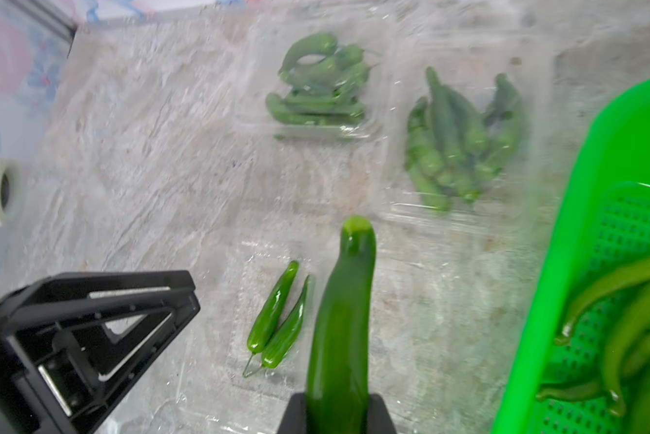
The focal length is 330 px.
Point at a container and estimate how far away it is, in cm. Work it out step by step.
Position in the image: (468, 56)
Edge pixels: (449, 224), (481, 31)
Apparent size = sqrt((481 - 449)^2 + (224 - 31)^2) = 196 px
Physical size ≈ 21.0 cm
Distance from the camera = focal length * physical size / apparent size = 330 * 21.0 / 196 = 35.4 cm
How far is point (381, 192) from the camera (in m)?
0.363
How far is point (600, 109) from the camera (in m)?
0.315
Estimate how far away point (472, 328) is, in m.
0.307
